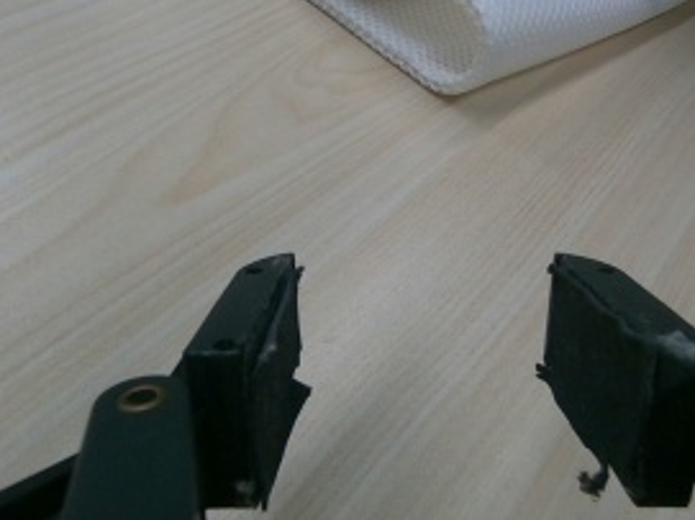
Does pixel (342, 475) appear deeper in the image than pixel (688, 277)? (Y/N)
N.
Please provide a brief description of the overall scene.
Two dark gripper jaws with worn, ragged edges extend into the lower part of the view above a pale surface with a wood grain. At the top, part of a white, textured, flexible item is visible, with a portion of it curled over.
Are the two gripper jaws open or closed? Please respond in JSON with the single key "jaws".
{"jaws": "open"}
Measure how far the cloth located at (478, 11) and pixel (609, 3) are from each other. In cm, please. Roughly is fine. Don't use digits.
Nine centimetres.
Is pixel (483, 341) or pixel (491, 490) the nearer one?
Pixel (491, 490).
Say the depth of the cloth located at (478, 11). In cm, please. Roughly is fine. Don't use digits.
Twenty-two centimetres.
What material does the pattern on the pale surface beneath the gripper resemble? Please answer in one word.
Wood
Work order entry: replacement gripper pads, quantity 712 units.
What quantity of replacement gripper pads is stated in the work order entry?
The work order entry states a quantity of 712 units.
